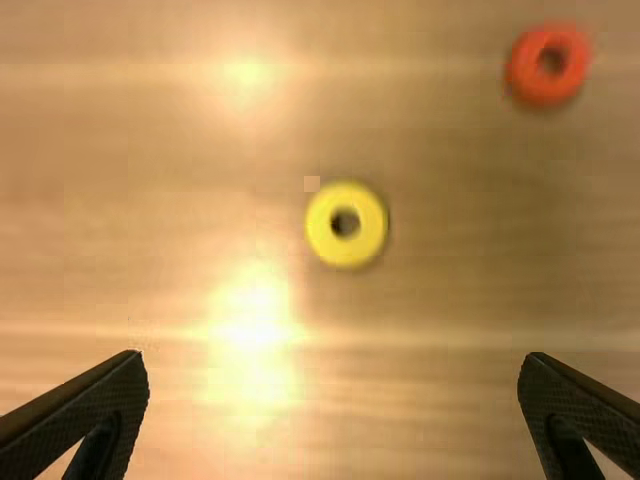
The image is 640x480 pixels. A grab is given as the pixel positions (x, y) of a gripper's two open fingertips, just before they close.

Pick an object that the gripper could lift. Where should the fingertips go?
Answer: [[503, 32], [572, 116]]

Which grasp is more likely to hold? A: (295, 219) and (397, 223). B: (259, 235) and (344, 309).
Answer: A

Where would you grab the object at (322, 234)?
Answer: [[305, 186], [388, 263]]

